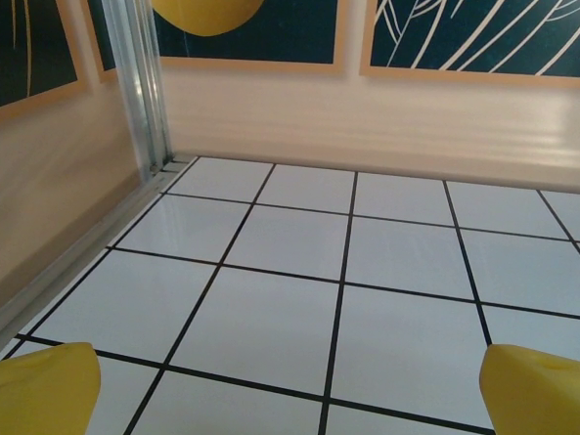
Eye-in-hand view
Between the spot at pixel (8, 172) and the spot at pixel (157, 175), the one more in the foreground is the spot at pixel (8, 172).
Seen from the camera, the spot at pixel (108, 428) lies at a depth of 20 centimetres.
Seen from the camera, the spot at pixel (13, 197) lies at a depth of 33 centimetres.
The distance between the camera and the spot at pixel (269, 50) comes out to 45 centimetres.
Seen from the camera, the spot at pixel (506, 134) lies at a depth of 44 centimetres.
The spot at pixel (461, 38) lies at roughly 41 centimetres from the camera.
